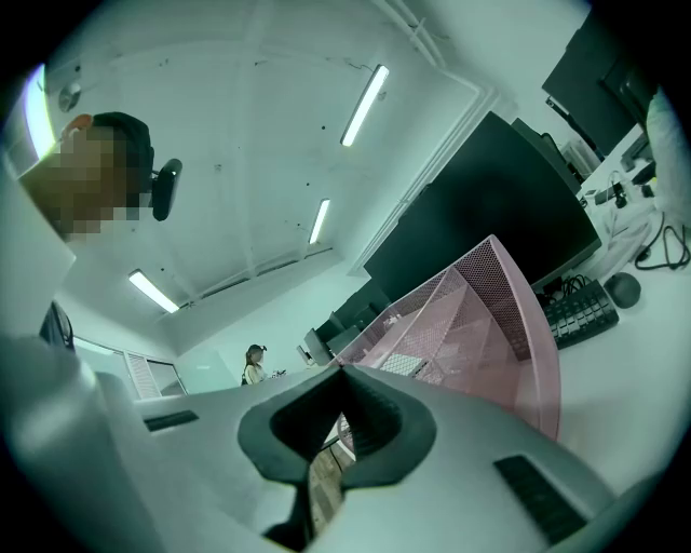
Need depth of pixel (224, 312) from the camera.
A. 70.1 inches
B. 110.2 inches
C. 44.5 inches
B

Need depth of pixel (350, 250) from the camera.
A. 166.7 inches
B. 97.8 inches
A

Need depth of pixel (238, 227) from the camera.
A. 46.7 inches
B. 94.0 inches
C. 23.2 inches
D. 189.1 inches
B

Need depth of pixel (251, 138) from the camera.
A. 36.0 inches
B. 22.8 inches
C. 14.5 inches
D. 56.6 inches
D

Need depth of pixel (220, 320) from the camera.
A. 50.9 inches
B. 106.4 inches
B

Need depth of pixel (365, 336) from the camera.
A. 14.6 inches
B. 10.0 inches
A

